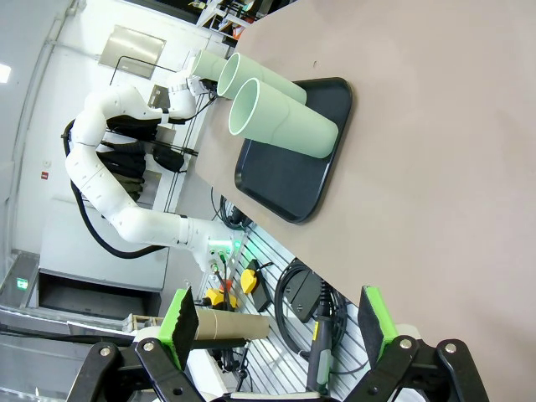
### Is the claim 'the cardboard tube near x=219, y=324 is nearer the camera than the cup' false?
Yes.

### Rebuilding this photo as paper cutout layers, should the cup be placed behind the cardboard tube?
No.

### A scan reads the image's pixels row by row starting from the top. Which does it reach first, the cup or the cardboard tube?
The cup.

